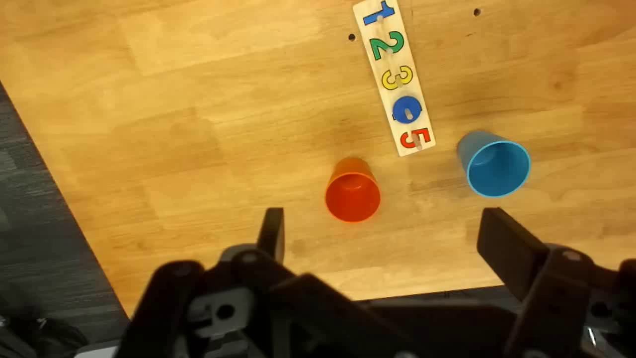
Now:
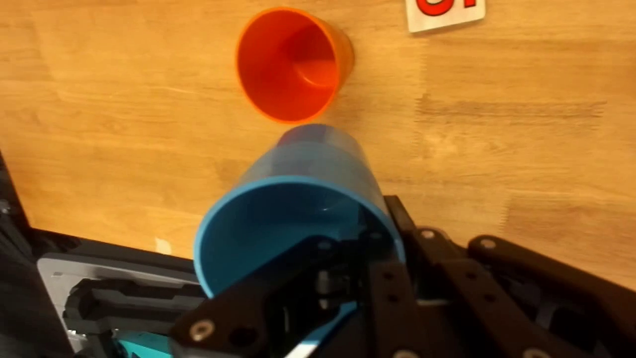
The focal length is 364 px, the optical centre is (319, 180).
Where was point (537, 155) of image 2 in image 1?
[474, 199]
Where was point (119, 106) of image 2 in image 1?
[213, 224]
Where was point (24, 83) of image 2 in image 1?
[131, 225]
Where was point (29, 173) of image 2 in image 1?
[133, 285]
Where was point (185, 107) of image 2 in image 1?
hidden
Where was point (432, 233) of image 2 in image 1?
on the gripper
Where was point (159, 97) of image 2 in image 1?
[244, 213]
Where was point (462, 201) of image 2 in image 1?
[443, 229]
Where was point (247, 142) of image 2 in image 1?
[309, 226]
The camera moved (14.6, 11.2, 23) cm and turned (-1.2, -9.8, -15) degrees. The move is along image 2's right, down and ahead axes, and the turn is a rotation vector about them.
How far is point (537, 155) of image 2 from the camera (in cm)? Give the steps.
Match in image 1: (474, 199)
Lens distortion: small
Corrected for the turn = (474, 199) rotated by (1.2, 9.8, 15) degrees = (542, 244)
Disparity in y = 244 - 155 = 89 px
Pixels from centre = 244 - 180 = 64 px
Depth = (focal length * move down - pixels from centre * move ahead) / disparity = (364 * 11.2 - 64 * 23) / 89 = (4076.8 - 1472) / 89 = 2604.8 / 89 = 29.3 cm
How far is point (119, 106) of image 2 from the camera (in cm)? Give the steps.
Match in image 1: (213, 224)
Lens distortion: small
Corrected for the turn = (213, 224) rotated by (1.2, 9.8, 15) degrees = (271, 195)
Disparity in x = 271 - 119 = 152 px
Pixels from centre = 271 - 319 = -48 px
Depth = (focal length * move right - pixels from centre * move ahead) / disparity = (364 * 14.6 - (-48) * 23) / 152 = (5314.4 - (-1104)) / 152 = 6418.4 / 152 = 42.2 cm
